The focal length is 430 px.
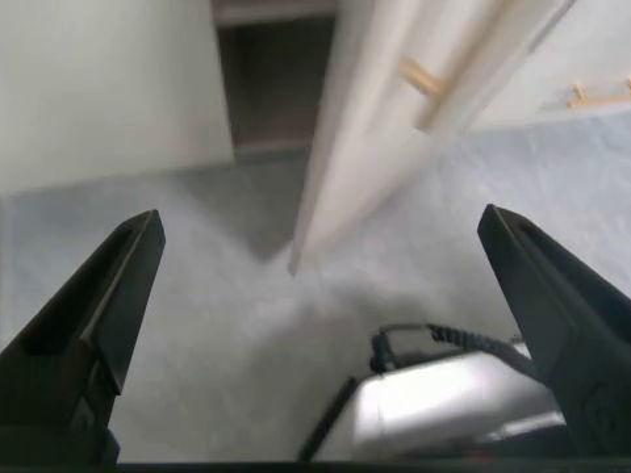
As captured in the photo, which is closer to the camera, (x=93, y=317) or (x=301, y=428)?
(x=93, y=317)

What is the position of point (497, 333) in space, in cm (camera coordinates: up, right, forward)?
(-17.0, 31.7, 76.5)

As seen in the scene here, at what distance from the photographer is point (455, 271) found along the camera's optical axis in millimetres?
787

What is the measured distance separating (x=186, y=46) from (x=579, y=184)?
801 millimetres

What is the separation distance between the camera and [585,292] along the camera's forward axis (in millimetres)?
104

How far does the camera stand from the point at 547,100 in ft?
2.403

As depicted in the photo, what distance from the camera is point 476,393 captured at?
512mm

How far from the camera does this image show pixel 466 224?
0.818 metres

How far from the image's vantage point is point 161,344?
68.4 cm

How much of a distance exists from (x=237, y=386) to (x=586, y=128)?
868 millimetres

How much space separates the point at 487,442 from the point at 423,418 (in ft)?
0.261

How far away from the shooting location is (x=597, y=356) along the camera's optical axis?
8.9cm

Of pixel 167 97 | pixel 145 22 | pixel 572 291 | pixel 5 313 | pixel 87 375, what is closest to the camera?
pixel 87 375

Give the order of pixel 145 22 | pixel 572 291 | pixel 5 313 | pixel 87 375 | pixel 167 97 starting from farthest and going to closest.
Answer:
1. pixel 5 313
2. pixel 167 97
3. pixel 145 22
4. pixel 572 291
5. pixel 87 375

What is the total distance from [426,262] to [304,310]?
23.9 centimetres

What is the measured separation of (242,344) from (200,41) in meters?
0.473

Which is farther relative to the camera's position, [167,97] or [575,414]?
[167,97]

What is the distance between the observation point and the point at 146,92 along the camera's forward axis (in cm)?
46.2

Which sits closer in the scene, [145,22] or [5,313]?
[145,22]

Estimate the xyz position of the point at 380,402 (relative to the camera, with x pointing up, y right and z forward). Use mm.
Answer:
(-193, 74, 500)

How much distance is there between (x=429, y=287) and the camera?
77.2cm

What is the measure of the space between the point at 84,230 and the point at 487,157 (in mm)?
763

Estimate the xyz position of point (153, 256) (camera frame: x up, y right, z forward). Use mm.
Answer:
(-6, -50, 129)
